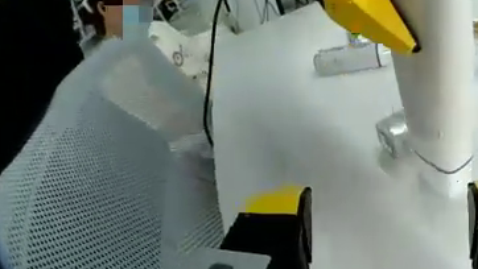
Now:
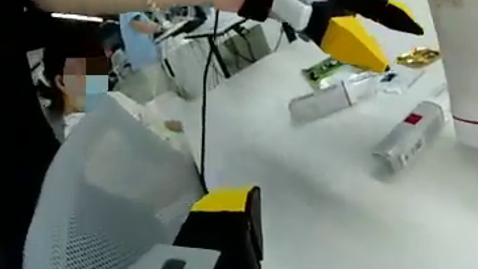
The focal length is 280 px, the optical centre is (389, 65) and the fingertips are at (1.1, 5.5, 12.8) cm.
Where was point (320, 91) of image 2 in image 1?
[351, 46]
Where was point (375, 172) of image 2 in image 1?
[378, 150]
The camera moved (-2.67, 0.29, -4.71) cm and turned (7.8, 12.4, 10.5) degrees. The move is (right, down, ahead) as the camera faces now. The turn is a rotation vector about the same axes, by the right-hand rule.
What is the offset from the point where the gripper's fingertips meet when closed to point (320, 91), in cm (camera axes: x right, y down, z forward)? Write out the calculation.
In image 1: (351, 46)
Lens distortion: small
Corrected for the turn = (351, 46) rotated by (-7.8, -12.4, -10.5) degrees = (287, 98)
Shift in x = 287 - 320 = -33 px
Pixels from centre = 287 - 389 = -102 px
Depth = (focal length × move right - pixels from centre × move ahead) / shift = (280 × (-2.67) - (-102) × (-4.71)) / (-33) = (-747.6 - 480.42) / (-33) = -1228.02 / (-33) = 37.2 cm
Right of the camera ≈ -9.4 cm
Down from the camera ≈ 3.6 cm
From the fingertips = (right, down, depth) - fingertips = (-9.4, 3.6, 37.2) - (1.1, 5.5, 12.8) = (-10.5, -1.9, 24.4) cm
Is that point where the fingertips would close? no
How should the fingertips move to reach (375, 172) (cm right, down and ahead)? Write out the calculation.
In image 1: (378, 150)
Lens distortion: small
Corrected for the turn = (378, 150) rotated by (-7.8, -12.4, -10.5) degrees = (335, 203)
Shift in x = 335 - 375 = -40 px
Pixels from centre = 335 - 389 = -54 px
Depth = (focal length × move right - pixels from centre × move ahead) / shift = (280 × (-2.67) - (-54) × (-4.71)) / (-40) = (-747.6 - 254.34) / (-40) = -1001.94 / (-40) = 25.0 cm
Right of the camera ≈ -1.3 cm
Down from the camera ≈ 10.1 cm
From the fingertips = (right, down, depth) - fingertips = (-1.3, 10.1, 25.0) - (1.1, 5.5, 12.8) = (-2.4, 4.6, 12.2) cm
Is that point where the fingertips would close? no
